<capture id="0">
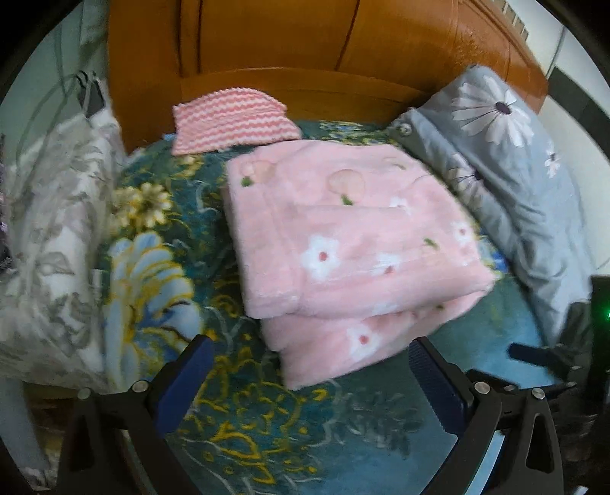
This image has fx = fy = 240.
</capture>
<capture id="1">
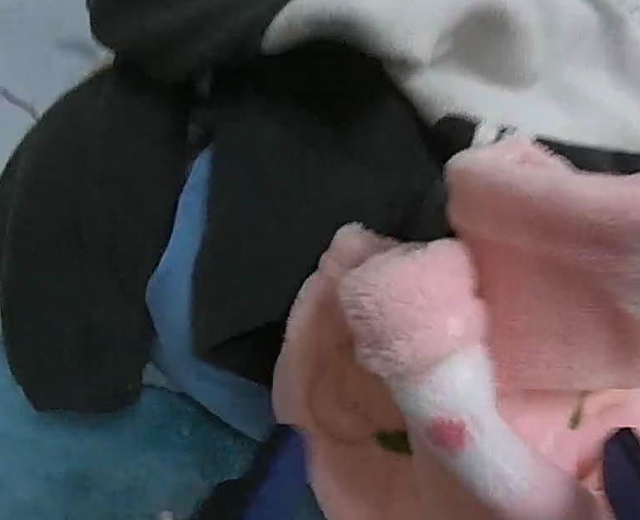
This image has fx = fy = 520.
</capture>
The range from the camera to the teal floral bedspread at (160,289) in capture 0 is 203 mm.
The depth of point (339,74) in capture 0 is 356 mm.
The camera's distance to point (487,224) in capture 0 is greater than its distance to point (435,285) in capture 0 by 162 mm.
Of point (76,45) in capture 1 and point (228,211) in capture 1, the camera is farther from point (76,45) in capture 1.
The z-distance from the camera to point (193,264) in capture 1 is 218 mm.
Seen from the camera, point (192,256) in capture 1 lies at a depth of 218 mm.
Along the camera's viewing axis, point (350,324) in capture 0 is 189 mm out.
